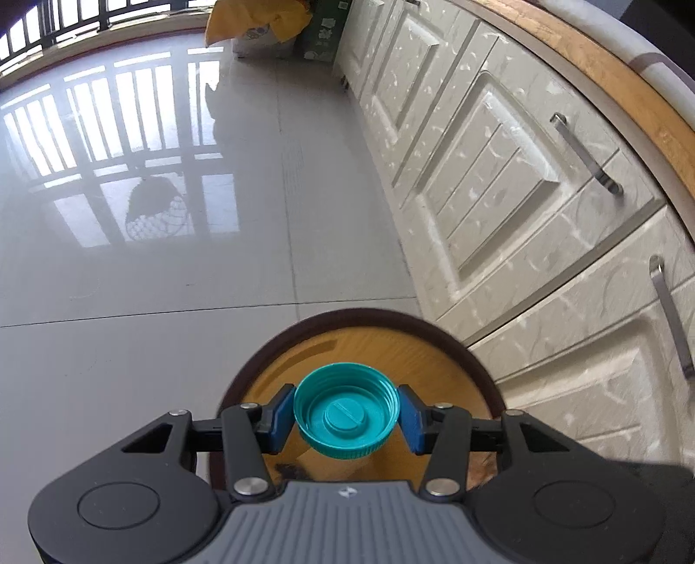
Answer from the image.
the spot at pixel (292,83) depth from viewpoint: 83 cm
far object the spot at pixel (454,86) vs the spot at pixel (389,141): The spot at pixel (389,141)
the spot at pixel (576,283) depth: 24 cm
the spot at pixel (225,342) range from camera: 47 cm
